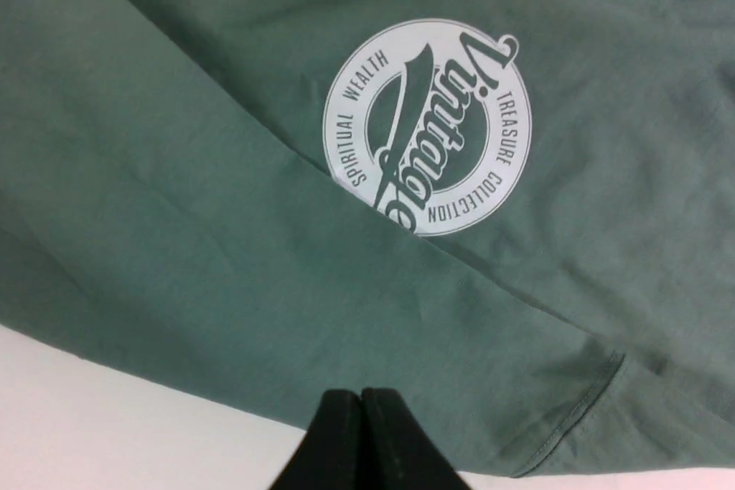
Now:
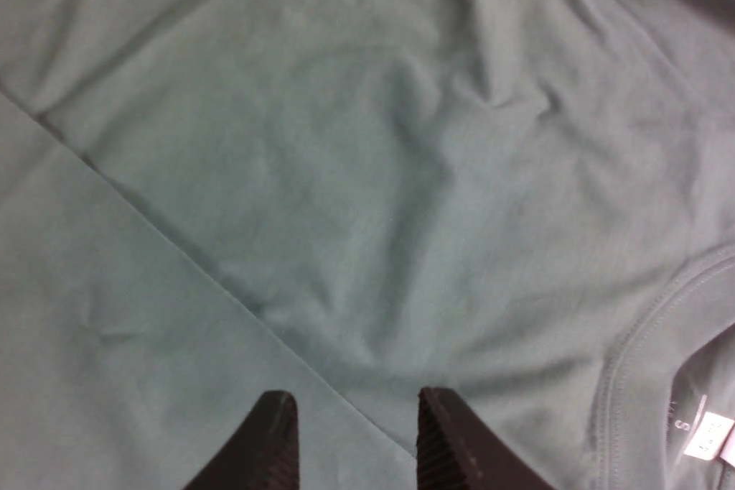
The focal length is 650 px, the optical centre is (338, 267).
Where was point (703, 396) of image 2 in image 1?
out of view
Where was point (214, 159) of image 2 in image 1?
out of view
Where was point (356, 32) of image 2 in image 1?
out of view
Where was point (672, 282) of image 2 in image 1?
out of view
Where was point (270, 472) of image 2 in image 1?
on the gripper
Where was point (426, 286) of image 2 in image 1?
out of view
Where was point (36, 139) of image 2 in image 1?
out of view
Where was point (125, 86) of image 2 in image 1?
out of view
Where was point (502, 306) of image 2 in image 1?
out of view
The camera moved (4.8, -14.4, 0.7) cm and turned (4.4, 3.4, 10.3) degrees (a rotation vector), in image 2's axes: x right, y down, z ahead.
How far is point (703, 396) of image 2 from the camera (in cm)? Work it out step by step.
Same point in image 1: out of view, so can't triangulate
Depth ≈ 26.4 cm
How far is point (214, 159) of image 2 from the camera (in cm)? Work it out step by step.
Same point in image 1: out of view, so can't triangulate
Depth ≈ 25.4 cm
